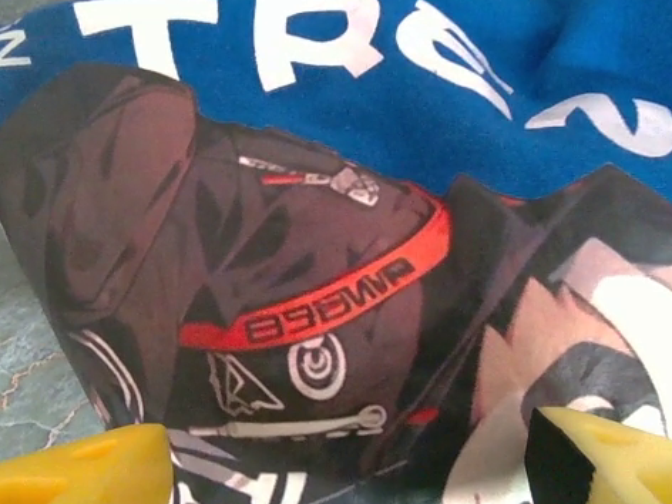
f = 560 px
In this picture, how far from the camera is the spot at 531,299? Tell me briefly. Maybe 94 millimeters.
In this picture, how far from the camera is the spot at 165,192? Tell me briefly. Maybe 100 millimeters.
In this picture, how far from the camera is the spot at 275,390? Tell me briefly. Maybe 98 millimeters.
